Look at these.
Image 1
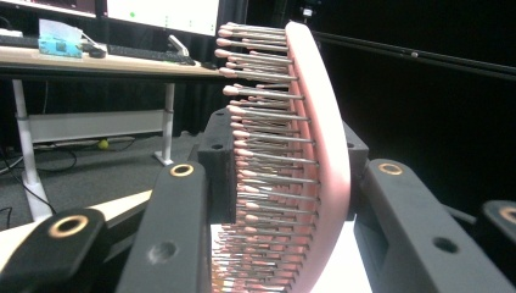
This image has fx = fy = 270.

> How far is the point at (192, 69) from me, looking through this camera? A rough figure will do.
1.4 metres
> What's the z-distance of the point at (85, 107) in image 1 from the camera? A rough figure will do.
1.5 metres
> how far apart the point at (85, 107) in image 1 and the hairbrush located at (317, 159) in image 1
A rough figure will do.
1.7 metres
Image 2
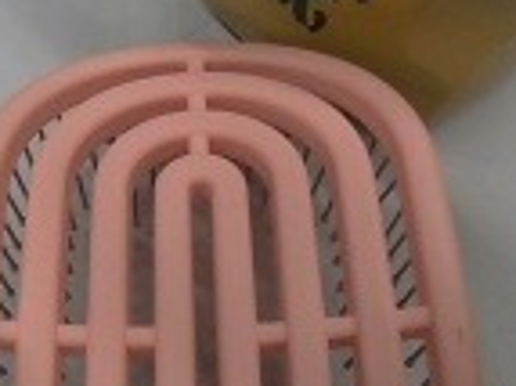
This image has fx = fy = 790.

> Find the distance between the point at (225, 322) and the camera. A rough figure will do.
0.1 metres
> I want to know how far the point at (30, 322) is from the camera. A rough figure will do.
0.1 metres
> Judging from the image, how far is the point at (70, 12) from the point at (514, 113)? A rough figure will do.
0.1 metres
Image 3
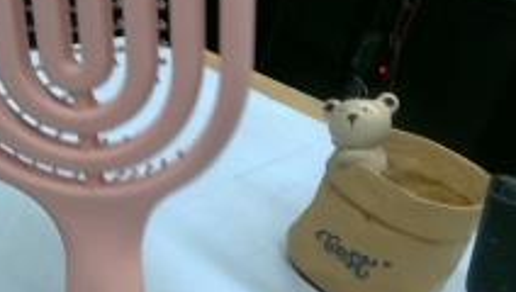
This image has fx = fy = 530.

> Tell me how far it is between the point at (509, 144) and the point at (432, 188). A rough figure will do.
1.5 metres
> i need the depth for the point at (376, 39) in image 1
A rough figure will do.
1.1 metres
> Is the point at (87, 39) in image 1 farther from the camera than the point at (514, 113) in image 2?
yes
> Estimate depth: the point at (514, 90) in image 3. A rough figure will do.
1.6 metres
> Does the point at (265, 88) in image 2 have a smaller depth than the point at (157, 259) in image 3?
yes
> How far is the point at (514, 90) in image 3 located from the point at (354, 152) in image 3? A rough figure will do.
1.5 metres
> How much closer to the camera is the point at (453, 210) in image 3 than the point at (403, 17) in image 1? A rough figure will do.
0.8 metres
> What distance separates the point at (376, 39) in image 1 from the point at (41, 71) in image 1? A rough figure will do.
1.2 metres
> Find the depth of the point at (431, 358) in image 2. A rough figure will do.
0.1 metres
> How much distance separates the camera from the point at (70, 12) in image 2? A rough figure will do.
0.2 metres
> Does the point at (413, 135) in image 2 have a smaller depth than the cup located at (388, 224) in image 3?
yes
